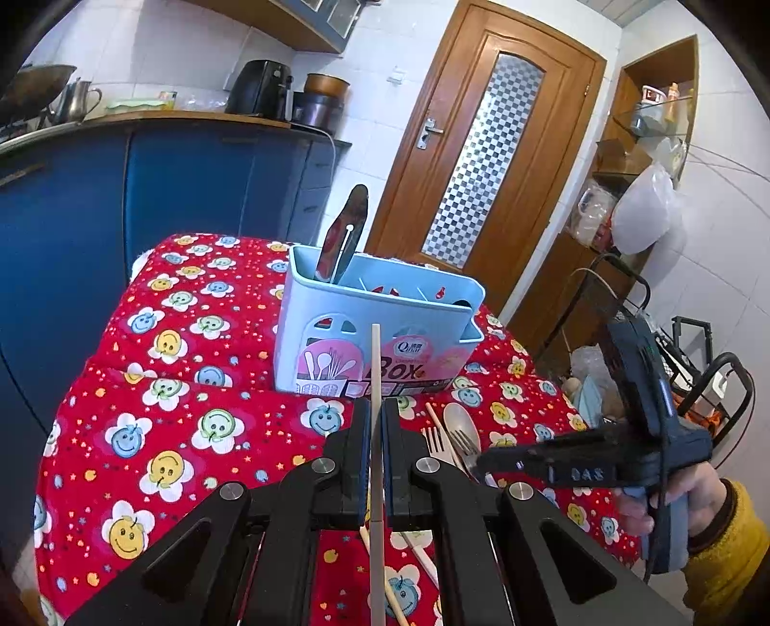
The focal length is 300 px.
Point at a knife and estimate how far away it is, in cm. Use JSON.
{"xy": [347, 236], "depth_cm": 16.5}
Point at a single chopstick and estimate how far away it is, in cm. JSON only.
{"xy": [374, 366], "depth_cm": 13.6}
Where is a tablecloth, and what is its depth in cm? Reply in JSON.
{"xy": [159, 434], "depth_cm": 16.2}
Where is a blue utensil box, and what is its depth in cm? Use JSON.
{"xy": [337, 313], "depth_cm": 20.6}
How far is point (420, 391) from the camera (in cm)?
29.7
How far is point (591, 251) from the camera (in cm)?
95.4
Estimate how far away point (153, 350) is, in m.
0.220
